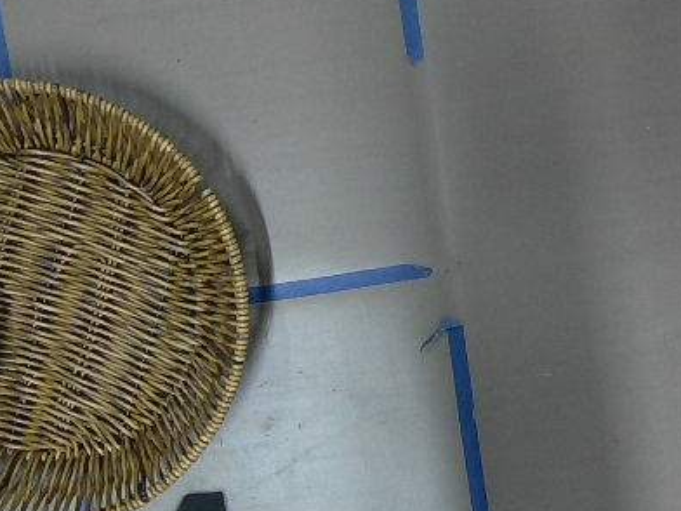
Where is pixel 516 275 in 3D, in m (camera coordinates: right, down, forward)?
(0.103, 0.012, 0.466)

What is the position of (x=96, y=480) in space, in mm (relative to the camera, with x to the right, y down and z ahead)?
(-141, 130, 477)

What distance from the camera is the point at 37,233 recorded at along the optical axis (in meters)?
0.477

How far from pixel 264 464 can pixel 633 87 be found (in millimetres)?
309

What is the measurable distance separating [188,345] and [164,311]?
24mm

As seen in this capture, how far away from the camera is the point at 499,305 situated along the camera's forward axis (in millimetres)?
468

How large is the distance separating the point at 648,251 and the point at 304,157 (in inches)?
8.20

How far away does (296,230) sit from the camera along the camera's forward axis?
0.472m

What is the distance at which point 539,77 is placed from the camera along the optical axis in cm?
45.6

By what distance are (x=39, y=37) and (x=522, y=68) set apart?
278mm

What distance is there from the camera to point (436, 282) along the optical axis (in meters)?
0.469

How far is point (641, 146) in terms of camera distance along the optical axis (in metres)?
0.455

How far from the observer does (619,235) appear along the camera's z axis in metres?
0.460

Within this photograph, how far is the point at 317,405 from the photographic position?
0.480 m

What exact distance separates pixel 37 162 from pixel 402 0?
22.9 cm

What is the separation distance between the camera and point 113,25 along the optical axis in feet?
1.538

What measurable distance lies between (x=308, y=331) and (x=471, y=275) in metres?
0.102

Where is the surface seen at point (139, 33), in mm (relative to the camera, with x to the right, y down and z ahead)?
(-115, -127, 468)
